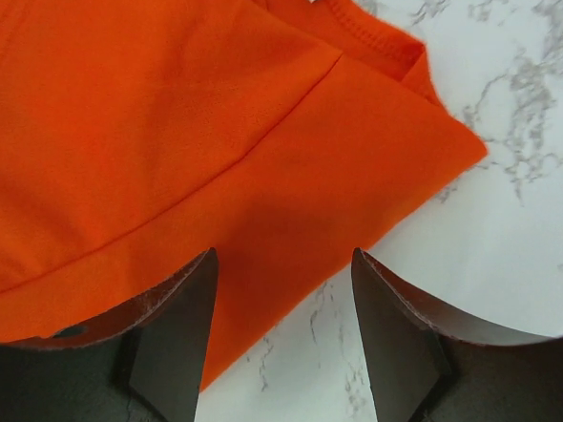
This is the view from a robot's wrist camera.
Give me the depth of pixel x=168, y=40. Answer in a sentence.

It's about 15.6 cm away.

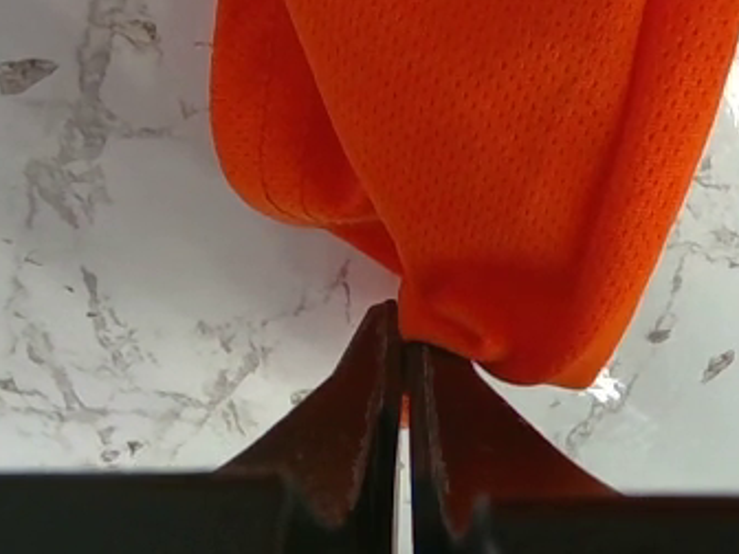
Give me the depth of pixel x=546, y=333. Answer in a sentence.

It's about 11.6 cm away.

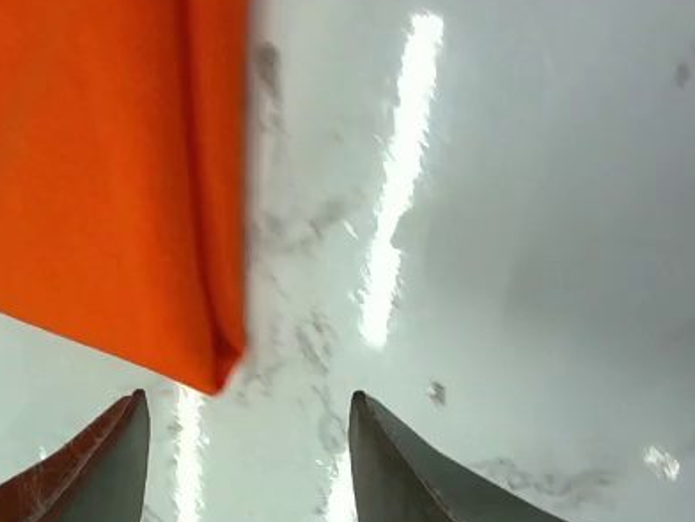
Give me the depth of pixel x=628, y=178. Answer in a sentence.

It's about 15.0 cm away.

